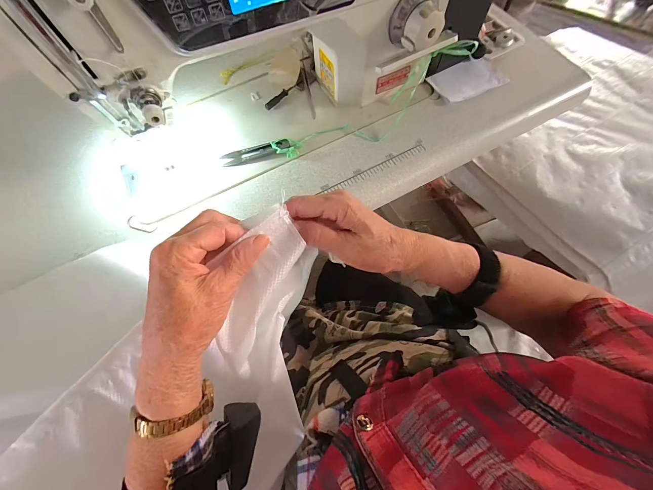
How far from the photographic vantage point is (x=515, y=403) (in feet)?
0.686

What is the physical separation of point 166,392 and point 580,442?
0.864 feet

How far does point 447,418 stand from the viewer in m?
0.218

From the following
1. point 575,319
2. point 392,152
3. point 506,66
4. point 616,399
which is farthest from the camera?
point 506,66

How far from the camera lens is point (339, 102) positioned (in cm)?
41.8

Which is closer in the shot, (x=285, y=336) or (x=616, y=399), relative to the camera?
(x=616, y=399)

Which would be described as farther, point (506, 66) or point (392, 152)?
point (506, 66)

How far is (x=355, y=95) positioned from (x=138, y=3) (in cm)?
26.9

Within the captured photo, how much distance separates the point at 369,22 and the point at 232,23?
0.157 metres

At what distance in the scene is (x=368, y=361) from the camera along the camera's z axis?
35.3 cm

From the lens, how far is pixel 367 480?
0.213 m

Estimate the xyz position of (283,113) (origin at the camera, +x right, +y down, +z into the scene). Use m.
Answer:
(-0.064, -0.194, 0.419)

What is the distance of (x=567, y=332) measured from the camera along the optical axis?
258 millimetres

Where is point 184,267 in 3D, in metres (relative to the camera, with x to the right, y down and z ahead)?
(-0.096, 0.015, 0.193)

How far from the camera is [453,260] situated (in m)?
0.269

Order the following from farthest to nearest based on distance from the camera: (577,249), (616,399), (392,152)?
(577,249) → (392,152) → (616,399)

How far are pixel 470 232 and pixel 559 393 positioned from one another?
2.738 ft

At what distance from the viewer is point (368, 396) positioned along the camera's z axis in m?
0.258

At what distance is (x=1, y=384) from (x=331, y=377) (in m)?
0.331

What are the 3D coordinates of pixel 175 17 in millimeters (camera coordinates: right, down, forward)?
(-126, -190, 237)

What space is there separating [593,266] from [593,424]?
0.388 metres

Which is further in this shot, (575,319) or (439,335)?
(439,335)

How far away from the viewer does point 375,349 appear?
14.83 inches
